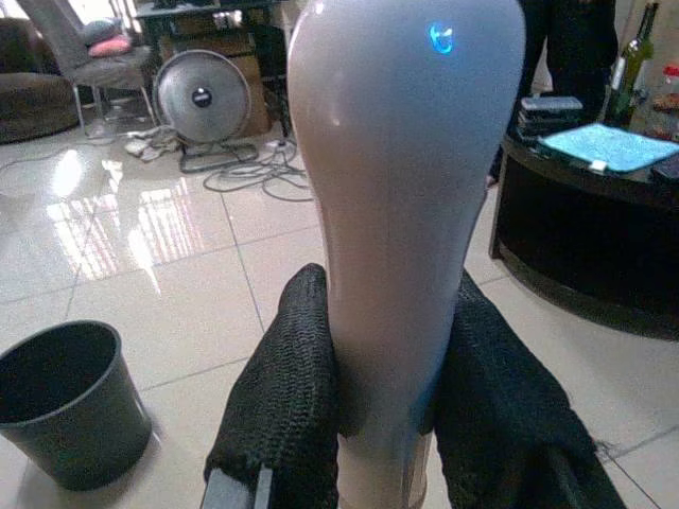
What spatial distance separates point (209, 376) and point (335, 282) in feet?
3.495

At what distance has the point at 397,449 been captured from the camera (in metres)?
0.079

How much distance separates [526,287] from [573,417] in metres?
1.270

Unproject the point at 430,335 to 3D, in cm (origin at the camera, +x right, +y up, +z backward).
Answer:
(1.3, -1.2, -6.4)

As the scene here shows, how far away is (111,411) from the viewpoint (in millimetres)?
799

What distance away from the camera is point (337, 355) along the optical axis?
0.221 feet

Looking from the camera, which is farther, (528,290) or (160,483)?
(528,290)

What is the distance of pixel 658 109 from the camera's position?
3.921 ft

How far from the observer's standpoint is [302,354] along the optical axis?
6.2 centimetres

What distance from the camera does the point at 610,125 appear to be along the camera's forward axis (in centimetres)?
111.5

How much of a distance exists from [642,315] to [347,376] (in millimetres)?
1194

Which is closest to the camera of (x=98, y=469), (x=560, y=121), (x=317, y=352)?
(x=317, y=352)

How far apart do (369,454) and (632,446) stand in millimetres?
1006

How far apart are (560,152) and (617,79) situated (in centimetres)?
30.7

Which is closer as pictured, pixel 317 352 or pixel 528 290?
pixel 317 352

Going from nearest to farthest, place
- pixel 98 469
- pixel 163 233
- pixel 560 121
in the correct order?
pixel 98 469 < pixel 560 121 < pixel 163 233

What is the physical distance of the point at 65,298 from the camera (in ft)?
4.364

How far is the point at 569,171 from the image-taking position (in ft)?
3.114

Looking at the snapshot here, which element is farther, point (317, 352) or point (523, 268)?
point (523, 268)

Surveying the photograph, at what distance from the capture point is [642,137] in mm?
1029

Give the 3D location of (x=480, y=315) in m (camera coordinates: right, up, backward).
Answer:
(0.023, -0.010, -0.073)

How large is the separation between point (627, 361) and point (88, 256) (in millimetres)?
1648

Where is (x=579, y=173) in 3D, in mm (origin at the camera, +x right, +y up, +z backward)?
(510, 177, -933)
